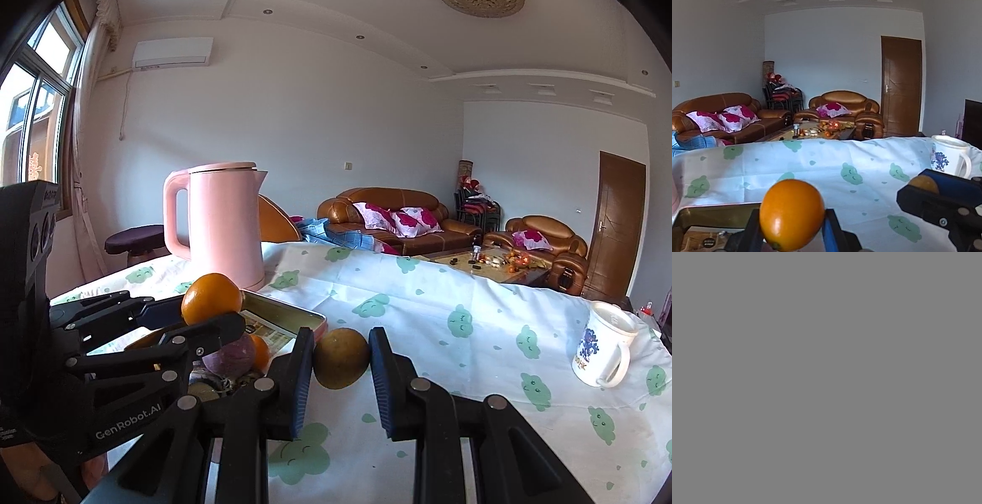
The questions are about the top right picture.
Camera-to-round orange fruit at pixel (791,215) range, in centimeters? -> 9.1
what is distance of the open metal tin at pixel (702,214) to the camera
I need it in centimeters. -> 22.5
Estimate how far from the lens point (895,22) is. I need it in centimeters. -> 398.7
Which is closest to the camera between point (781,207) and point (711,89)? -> point (781,207)
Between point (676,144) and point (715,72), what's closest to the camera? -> point (676,144)
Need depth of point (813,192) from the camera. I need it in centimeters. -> 10.4
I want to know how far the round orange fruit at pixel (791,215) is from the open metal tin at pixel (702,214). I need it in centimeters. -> 21.2
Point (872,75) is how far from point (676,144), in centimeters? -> 388.6
